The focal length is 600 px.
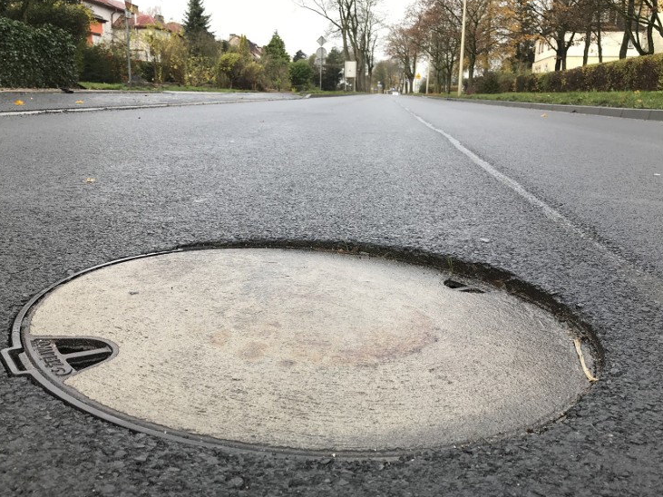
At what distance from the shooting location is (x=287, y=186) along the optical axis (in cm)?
404

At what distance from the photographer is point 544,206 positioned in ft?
11.8

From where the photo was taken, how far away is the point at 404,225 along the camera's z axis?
9.88 ft

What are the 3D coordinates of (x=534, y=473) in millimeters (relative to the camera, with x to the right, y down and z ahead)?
(380, 422, 1112)

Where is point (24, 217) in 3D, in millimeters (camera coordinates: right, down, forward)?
(-1514, -153, 2961)

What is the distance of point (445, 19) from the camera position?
49320 mm

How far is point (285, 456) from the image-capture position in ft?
3.77

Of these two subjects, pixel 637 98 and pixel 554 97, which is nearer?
pixel 637 98

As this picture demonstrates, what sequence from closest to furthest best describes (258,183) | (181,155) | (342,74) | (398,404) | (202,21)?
(398,404) → (258,183) → (181,155) → (202,21) → (342,74)

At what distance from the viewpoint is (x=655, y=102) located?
1429 centimetres

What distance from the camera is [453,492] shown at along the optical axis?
3.48ft

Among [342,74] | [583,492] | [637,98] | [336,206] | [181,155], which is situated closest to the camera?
[583,492]

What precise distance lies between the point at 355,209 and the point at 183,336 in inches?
73.9

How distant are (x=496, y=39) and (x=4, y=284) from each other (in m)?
49.9

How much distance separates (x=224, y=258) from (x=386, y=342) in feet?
3.20

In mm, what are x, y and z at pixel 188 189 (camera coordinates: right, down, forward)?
(-912, -377, 3830)

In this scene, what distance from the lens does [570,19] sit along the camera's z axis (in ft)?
101

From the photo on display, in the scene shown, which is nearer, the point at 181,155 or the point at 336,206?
the point at 336,206

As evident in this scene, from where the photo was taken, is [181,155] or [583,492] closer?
[583,492]

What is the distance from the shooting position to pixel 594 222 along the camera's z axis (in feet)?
10.6

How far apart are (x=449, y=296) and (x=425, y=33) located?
5916cm

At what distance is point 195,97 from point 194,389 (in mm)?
19255

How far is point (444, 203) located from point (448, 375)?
227cm
